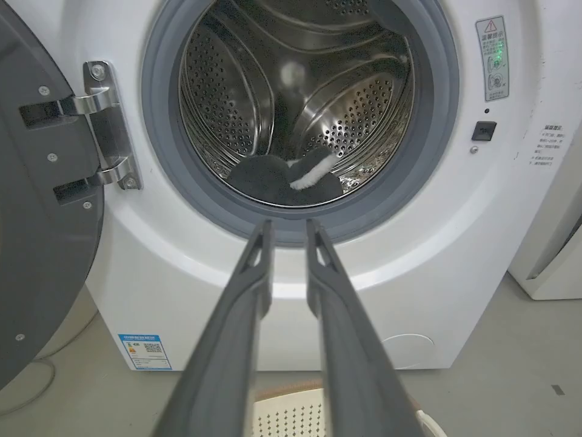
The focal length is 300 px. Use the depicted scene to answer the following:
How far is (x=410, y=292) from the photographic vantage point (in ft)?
1.462

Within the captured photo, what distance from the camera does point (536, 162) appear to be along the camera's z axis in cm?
33.1

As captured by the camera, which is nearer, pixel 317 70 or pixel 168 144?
pixel 168 144

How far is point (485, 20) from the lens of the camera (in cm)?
27.1

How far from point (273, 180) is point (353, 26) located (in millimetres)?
383

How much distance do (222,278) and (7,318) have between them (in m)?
0.236

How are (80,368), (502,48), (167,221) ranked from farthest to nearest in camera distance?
(80,368) → (167,221) → (502,48)

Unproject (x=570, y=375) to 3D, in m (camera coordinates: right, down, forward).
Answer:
(0.577, 0.325, 0.587)

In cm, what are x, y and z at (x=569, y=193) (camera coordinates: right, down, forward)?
(60.1, -5.4, 61.6)

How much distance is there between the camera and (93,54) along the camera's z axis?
0.287 metres

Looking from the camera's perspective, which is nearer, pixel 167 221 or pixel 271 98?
pixel 167 221

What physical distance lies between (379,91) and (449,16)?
0.420 meters

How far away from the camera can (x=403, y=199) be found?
0.378 metres

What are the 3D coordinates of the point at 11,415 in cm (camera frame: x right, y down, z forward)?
(-50.4, 35.6, 52.0)

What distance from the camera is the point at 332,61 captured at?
25.25 inches

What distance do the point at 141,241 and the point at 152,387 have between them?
34.4cm

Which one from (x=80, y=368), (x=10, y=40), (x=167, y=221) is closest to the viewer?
(x=10, y=40)

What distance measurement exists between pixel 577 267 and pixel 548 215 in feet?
0.444

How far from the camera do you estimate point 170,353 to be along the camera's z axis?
0.531m

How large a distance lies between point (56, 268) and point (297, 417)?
37.0 cm

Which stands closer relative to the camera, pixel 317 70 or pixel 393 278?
pixel 393 278

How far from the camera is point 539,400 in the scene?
0.547 meters

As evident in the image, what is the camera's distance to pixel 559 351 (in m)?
0.631
